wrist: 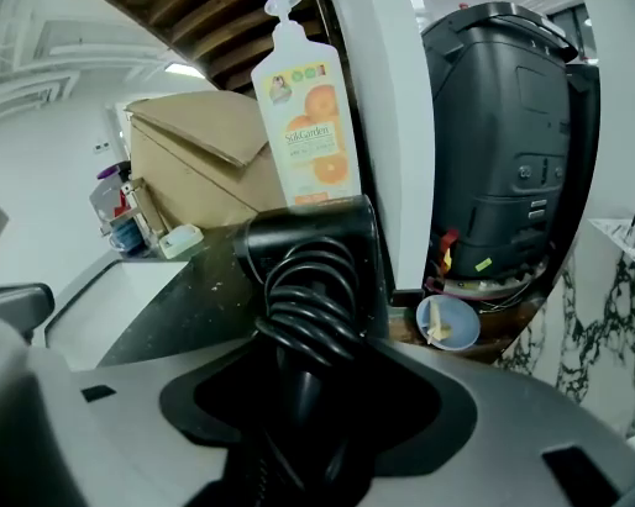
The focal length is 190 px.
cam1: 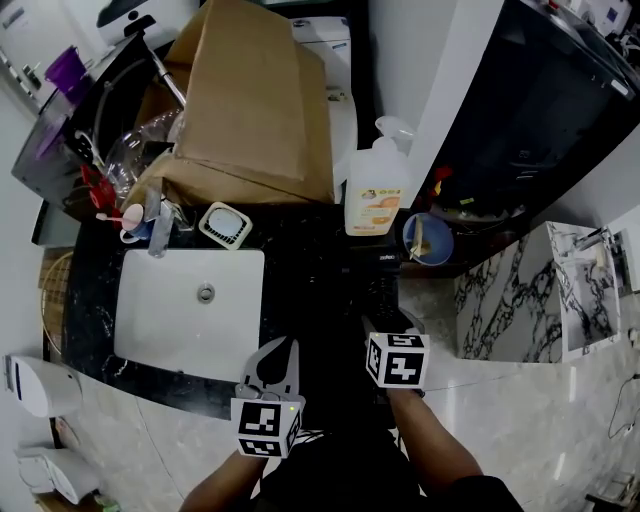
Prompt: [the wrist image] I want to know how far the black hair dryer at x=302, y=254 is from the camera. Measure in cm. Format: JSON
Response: {"estimate_cm": 12.2}

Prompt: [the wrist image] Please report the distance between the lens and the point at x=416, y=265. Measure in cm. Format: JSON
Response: {"estimate_cm": 62.3}

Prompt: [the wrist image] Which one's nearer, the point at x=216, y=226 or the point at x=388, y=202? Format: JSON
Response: {"estimate": "point at x=216, y=226"}

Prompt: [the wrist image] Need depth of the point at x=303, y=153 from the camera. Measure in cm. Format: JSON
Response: {"estimate_cm": 18.8}

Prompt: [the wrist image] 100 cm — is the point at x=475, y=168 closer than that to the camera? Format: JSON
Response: {"estimate": true}

